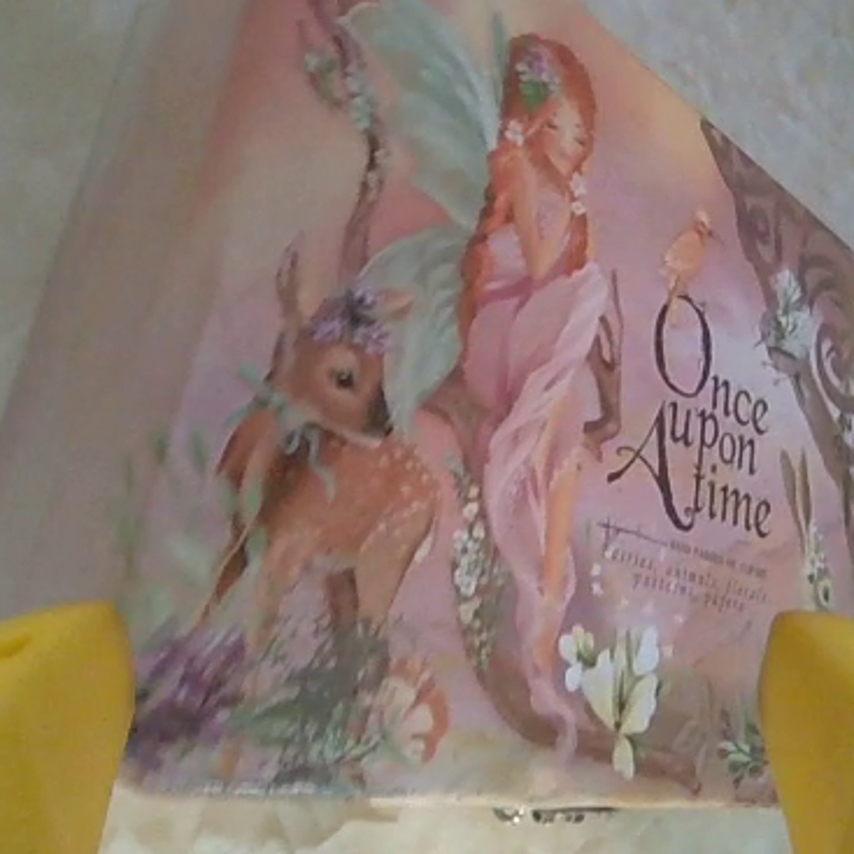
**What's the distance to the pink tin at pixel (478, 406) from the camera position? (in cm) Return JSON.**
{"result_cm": 18.2}

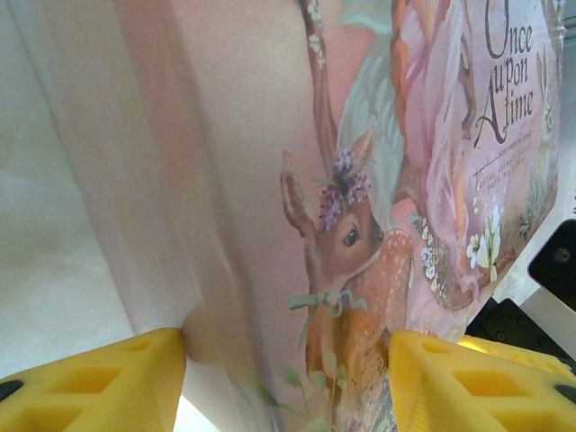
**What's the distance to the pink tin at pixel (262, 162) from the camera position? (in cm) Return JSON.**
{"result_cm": 5.9}

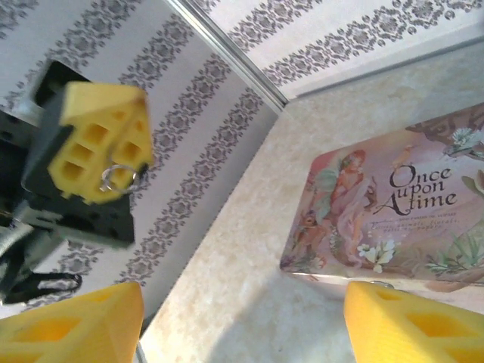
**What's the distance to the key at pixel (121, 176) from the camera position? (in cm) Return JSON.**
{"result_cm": 16.5}

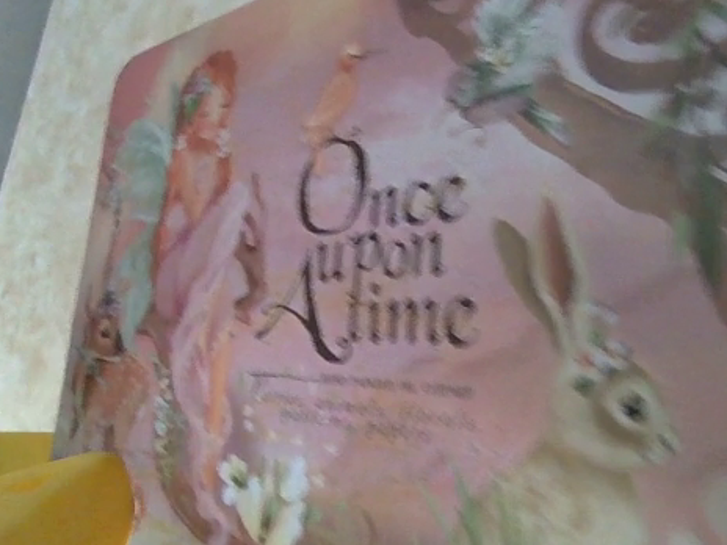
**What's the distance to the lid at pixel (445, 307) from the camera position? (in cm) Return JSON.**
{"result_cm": 13.9}

